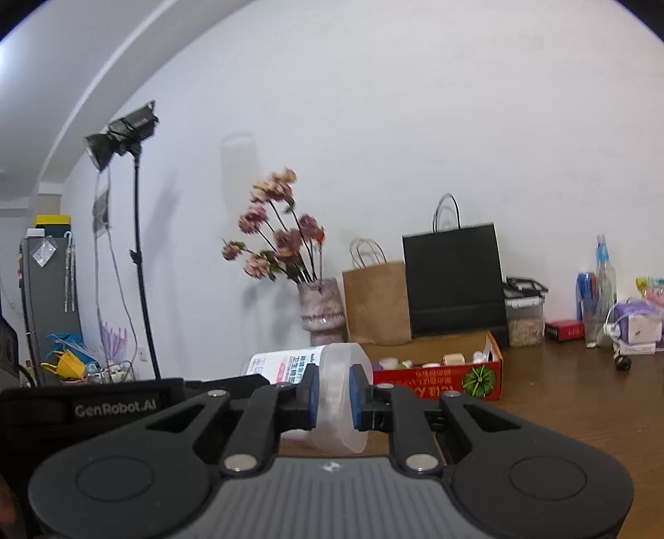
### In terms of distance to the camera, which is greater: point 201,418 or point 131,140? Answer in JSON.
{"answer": "point 131,140"}

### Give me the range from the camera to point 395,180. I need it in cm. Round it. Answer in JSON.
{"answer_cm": 89}

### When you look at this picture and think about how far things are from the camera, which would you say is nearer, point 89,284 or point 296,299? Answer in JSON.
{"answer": "point 296,299"}

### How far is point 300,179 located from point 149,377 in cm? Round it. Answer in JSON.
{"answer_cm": 146}

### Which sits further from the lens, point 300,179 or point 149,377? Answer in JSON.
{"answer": "point 149,377"}

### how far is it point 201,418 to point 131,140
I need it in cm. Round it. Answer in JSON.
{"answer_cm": 128}

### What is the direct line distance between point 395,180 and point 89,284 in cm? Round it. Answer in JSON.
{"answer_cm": 243}

